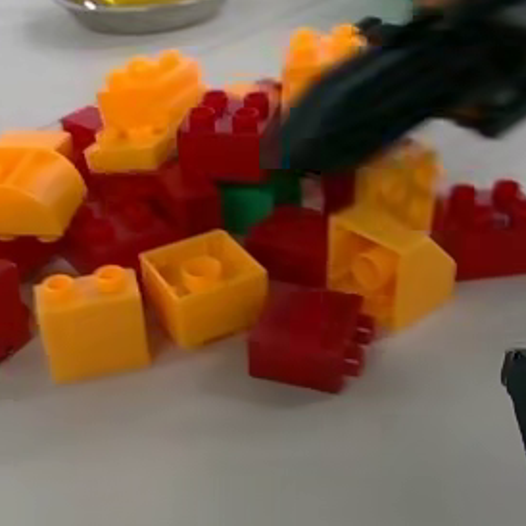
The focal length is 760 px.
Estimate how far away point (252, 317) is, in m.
0.250
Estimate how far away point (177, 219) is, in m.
0.275
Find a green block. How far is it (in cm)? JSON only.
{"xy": [246, 206], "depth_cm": 27.6}
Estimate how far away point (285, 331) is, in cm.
22.9
